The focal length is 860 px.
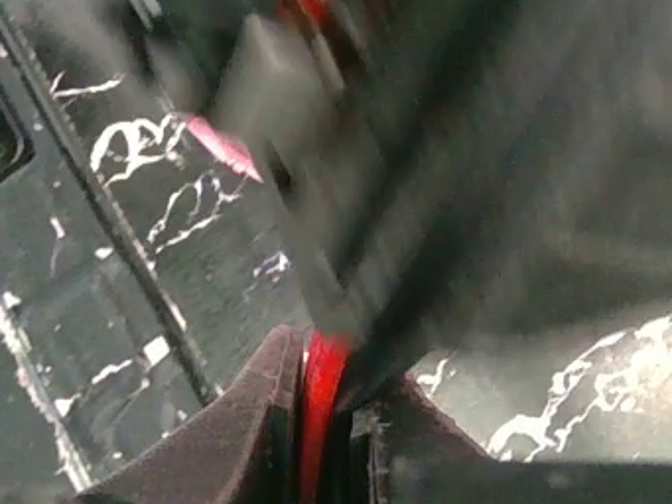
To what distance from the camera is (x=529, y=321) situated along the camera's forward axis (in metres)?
0.077

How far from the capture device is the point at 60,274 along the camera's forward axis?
411mm

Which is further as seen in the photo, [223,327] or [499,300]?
[223,327]

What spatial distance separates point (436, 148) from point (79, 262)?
1.212 feet

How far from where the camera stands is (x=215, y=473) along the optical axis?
83 mm

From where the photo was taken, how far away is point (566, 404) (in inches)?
13.54

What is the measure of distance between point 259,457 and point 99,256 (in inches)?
13.20

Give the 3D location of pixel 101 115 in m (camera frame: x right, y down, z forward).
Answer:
(-0.112, -0.066, 0.416)

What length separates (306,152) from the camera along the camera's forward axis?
0.071 m

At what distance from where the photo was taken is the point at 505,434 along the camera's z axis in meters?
0.349

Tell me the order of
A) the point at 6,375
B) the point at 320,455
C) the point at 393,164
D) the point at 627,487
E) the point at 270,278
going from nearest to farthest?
the point at 627,487
the point at 393,164
the point at 320,455
the point at 270,278
the point at 6,375

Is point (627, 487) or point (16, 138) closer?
point (627, 487)

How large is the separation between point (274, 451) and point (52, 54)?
381 millimetres

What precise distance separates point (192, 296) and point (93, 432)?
0.077 metres

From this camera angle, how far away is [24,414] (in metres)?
0.405

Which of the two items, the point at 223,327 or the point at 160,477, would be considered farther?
the point at 223,327

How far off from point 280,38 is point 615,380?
30.3 cm

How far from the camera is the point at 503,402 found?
13.80 inches

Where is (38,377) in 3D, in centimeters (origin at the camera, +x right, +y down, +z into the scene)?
(-13.9, 5.8, 40.6)

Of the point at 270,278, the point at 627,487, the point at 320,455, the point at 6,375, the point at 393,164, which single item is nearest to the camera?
the point at 627,487

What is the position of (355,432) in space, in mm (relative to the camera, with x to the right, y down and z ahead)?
(2, 21, 99)

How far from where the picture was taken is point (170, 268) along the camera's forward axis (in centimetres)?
39.6

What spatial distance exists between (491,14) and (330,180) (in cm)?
1.9
